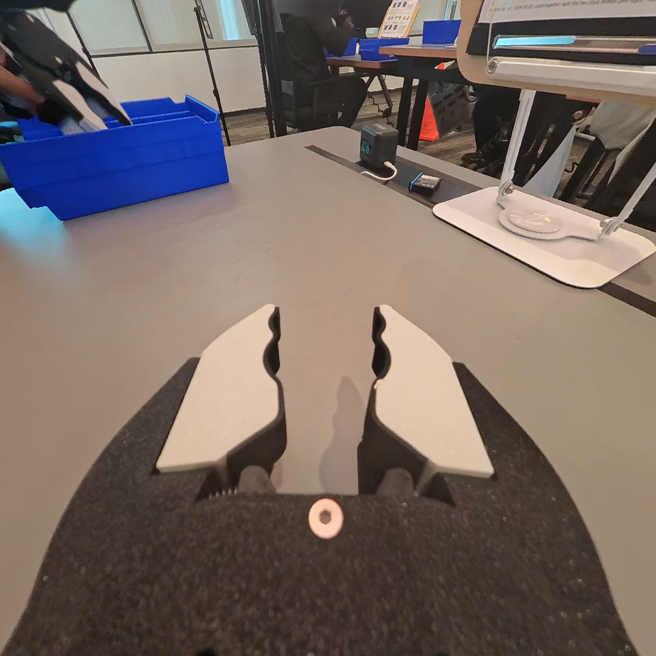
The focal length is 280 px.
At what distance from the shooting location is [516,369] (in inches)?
8.74

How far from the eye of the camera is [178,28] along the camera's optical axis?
3540mm

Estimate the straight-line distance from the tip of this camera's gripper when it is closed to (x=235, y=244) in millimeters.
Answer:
269

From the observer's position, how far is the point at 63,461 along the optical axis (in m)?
0.183

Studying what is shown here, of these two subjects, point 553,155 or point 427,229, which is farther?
point 553,155

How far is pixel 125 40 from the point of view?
11.043 feet

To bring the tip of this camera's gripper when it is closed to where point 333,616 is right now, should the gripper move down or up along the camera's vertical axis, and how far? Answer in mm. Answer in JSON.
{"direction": "down", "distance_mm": 50}

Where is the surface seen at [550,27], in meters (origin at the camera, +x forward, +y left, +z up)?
(0.253, -0.205, 0.276)

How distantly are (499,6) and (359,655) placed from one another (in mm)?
475

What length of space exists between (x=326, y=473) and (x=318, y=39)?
2.694m

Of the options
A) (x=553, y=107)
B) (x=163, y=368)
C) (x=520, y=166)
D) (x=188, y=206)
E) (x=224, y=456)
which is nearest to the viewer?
(x=224, y=456)

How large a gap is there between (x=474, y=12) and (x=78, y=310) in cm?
53.1

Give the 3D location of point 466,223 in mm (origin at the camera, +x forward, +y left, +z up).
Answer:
(376, -189, 142)

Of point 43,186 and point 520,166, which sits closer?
point 43,186

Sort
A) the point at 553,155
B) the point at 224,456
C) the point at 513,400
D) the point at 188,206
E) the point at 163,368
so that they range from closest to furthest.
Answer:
the point at 224,456
the point at 513,400
the point at 163,368
the point at 188,206
the point at 553,155

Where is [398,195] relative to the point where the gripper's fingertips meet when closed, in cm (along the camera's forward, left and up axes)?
(30.8, -11.6, 20.8)

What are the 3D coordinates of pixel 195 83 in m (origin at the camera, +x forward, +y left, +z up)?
(3.868, 1.866, 3.436)

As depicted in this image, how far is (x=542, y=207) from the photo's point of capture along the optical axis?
0.397 meters

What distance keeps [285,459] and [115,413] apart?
13.5cm

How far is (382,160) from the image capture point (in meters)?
0.519

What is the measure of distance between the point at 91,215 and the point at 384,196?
1.521ft

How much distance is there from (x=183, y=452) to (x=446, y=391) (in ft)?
0.232

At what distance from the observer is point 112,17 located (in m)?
3.221

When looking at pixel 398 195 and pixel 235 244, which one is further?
pixel 398 195

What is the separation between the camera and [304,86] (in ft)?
6.642

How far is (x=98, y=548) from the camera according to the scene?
4.8 centimetres

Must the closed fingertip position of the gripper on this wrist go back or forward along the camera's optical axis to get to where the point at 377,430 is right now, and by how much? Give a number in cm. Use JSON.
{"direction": "back", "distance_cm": 7.4}
